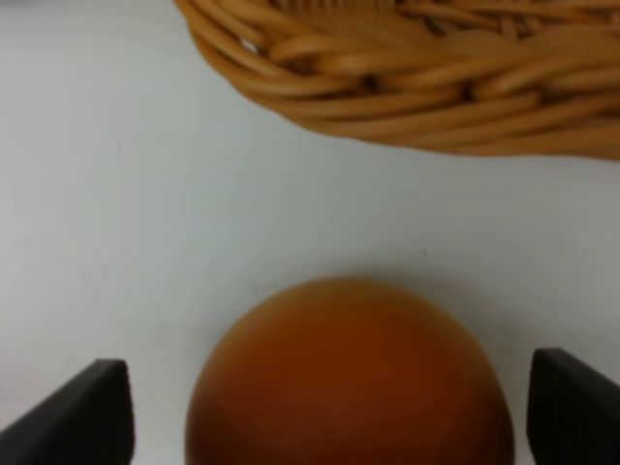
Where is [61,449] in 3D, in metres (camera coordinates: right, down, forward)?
(-0.041, 0.035, 0.098)

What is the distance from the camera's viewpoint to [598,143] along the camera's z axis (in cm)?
9.0

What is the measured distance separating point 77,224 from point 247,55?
3.63 inches

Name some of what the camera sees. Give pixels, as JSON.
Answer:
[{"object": "orange-tan basket", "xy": [387, 96]}]

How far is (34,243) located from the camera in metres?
0.164

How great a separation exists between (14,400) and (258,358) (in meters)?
0.087

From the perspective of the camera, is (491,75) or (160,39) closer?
(491,75)

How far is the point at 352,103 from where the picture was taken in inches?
3.58

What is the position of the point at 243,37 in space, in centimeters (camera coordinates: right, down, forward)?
(-1.0, -3.2, 9.4)

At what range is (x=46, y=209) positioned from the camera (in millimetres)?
164

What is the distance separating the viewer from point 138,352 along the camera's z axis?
0.158 meters

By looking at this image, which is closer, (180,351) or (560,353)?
(560,353)

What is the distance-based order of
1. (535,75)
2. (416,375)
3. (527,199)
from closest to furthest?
(535,75) < (416,375) < (527,199)

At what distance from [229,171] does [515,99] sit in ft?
0.294

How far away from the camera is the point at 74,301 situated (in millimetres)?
161

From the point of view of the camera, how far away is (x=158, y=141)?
16.3cm

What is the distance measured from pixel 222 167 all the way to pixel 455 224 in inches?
2.55

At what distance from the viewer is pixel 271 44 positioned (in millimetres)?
93
